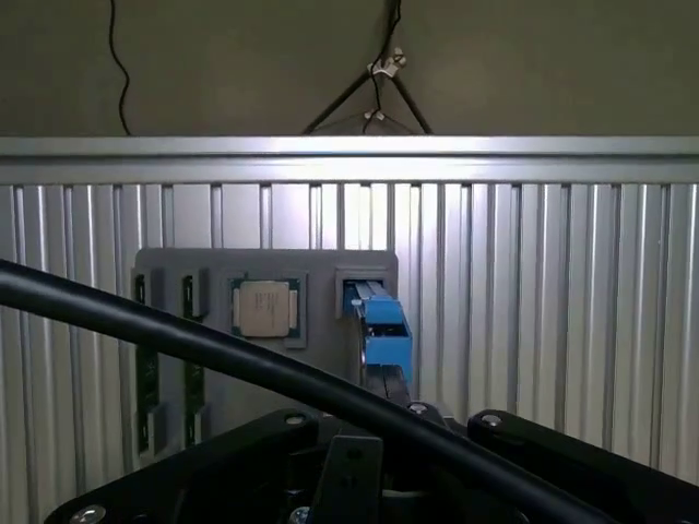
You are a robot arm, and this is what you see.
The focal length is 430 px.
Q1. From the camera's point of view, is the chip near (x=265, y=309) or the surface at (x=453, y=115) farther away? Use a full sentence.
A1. When the surface at (x=453, y=115) and the chip near (x=265, y=309) are compared by camera distance, the farther is the surface at (x=453, y=115).

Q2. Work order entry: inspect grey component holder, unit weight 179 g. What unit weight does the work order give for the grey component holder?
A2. The work order gives a unit weight of 179 g.

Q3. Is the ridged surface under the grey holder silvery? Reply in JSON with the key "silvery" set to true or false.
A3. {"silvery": true}

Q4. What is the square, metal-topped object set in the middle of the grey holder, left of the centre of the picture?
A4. It is a computer processor (CPU).

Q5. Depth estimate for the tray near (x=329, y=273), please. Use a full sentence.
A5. Along the camera's viewing axis, the tray near (x=329, y=273) is 334mm out.

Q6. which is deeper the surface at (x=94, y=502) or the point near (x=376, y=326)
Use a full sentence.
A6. Of the surface at (x=94, y=502) and the point near (x=376, y=326), the one with the larger depth is the point near (x=376, y=326).

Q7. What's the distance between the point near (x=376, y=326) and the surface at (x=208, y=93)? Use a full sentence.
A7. The 3D distance between the point near (x=376, y=326) and the surface at (x=208, y=93) comes to 1178mm.

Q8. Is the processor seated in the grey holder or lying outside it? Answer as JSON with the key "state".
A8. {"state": "seated in the holder"}

